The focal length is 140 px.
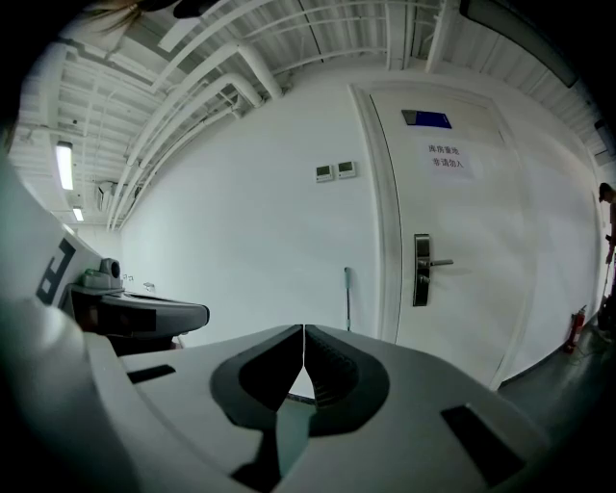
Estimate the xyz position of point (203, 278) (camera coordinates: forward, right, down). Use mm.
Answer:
(1009, -830, 244)

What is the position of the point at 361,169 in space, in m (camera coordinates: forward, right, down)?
(0.658, 0.274, -0.396)

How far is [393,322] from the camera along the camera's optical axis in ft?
2.01

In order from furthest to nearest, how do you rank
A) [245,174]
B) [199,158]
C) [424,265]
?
[199,158]
[245,174]
[424,265]

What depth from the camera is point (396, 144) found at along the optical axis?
591mm

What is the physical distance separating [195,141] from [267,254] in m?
1.51

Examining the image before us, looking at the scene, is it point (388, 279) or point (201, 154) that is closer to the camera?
point (388, 279)

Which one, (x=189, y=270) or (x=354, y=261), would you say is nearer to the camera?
(x=354, y=261)

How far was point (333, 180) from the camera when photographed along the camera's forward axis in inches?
27.70

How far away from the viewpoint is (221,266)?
938mm

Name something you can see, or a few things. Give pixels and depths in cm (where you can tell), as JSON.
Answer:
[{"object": "door", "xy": [462, 222]}, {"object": "wall", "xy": [242, 222], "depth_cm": 87.6}, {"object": "mop", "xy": [346, 299], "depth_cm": 68.8}]

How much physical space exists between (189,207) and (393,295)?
5.397ft

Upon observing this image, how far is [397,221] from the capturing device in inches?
23.78

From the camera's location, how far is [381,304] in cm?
62.9

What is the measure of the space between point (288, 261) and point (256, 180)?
0.55 meters

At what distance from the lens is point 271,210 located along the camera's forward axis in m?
0.81

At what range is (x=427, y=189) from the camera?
0.56m

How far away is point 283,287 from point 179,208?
131.7 cm
